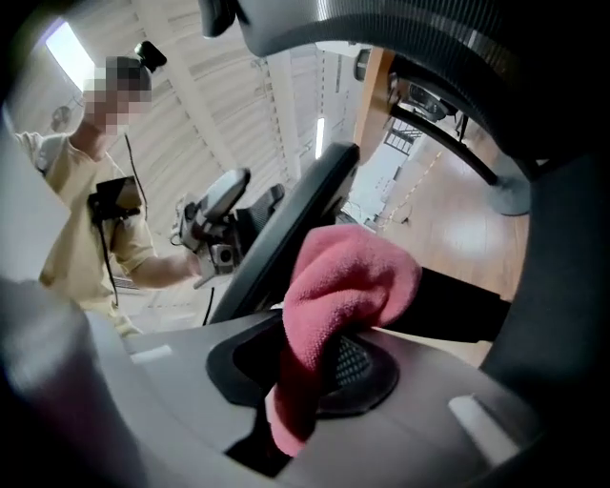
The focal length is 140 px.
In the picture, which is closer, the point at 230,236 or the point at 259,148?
the point at 230,236

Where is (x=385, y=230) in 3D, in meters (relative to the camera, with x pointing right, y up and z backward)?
(1.426, 0.170, -2.353)

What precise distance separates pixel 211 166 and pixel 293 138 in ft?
6.012

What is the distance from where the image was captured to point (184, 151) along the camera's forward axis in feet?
4.807

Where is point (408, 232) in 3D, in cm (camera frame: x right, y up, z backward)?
(114.5, 8.5, -139.4)

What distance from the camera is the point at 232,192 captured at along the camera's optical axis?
0.416 ft

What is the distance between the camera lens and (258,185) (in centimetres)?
333.8

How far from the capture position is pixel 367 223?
3566mm

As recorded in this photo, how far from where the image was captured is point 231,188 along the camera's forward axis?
12.5cm

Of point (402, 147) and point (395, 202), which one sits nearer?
point (395, 202)

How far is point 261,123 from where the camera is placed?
88.94 inches

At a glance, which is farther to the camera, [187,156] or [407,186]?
[407,186]

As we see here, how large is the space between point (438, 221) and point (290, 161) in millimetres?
3581

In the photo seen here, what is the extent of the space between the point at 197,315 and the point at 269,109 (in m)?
5.104

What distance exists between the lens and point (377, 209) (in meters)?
3.719

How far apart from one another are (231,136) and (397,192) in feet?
12.090

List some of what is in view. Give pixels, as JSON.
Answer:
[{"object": "armrest", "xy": [285, 224]}]

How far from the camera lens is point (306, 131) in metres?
3.529
